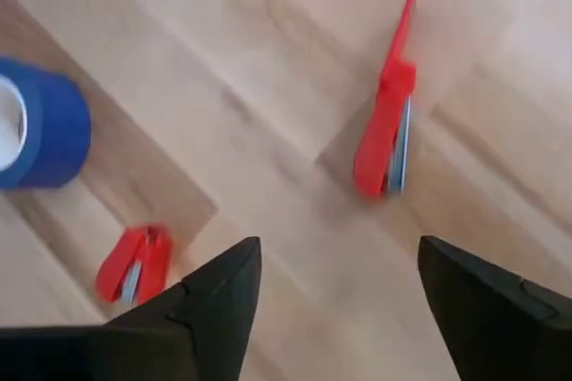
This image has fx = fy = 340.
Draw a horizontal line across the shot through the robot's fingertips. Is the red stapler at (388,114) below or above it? above
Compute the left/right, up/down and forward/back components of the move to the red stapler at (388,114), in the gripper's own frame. 18 millimetres right, 37 millimetres up, 34 millimetres forward
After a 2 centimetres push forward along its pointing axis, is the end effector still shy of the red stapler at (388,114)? yep
